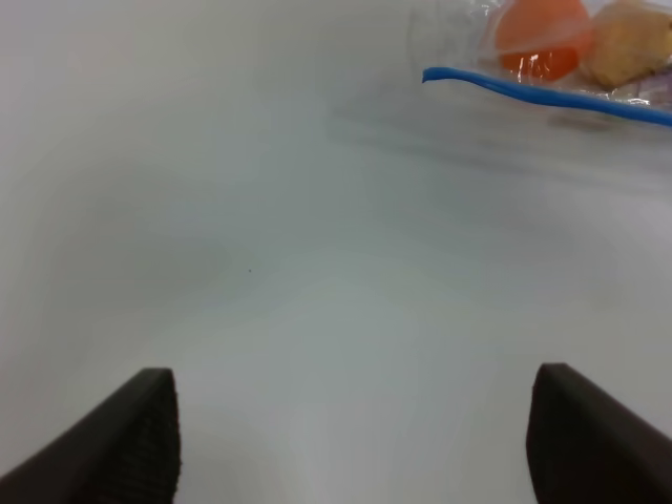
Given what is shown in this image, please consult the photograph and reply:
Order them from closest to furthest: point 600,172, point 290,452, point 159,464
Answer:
1. point 159,464
2. point 290,452
3. point 600,172

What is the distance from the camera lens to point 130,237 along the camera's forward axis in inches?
18.55

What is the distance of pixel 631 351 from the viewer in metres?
0.46

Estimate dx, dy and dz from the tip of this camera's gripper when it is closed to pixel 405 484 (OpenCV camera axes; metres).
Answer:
(0.036, 0.110, 0.269)

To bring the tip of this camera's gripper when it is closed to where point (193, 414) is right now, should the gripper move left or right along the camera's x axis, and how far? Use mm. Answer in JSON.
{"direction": "left", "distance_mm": 98}

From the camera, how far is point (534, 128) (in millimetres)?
556

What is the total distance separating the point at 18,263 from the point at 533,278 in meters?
0.38

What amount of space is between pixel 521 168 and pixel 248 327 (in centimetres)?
26.8

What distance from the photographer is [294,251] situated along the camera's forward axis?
0.48m

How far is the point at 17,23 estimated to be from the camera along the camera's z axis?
555 mm

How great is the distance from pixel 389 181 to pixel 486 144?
0.312 feet

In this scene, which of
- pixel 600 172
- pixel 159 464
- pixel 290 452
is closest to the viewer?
pixel 159 464

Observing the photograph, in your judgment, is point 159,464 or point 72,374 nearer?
point 159,464

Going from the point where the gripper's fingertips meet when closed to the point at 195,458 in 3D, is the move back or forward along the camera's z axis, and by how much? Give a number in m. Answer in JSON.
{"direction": "forward", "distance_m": 0.268}

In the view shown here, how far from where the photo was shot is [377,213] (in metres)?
0.51

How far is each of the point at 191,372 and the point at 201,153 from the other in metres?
0.18

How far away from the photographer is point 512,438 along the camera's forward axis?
41.6 centimetres

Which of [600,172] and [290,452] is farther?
[600,172]

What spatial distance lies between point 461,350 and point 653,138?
0.28 metres

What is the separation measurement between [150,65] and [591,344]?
418 millimetres

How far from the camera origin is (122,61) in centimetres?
54.4

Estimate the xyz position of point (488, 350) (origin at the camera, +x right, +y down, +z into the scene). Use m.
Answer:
(0.104, 0.067, 0.452)

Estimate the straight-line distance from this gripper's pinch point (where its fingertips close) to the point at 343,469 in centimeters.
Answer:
29.0

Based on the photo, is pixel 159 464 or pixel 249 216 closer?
pixel 159 464

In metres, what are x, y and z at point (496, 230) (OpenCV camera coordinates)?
(0.123, -0.020, 0.508)

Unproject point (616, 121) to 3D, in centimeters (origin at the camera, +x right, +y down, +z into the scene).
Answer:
(24.5, -12.0, 57.3)

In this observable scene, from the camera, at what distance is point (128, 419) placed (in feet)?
0.32
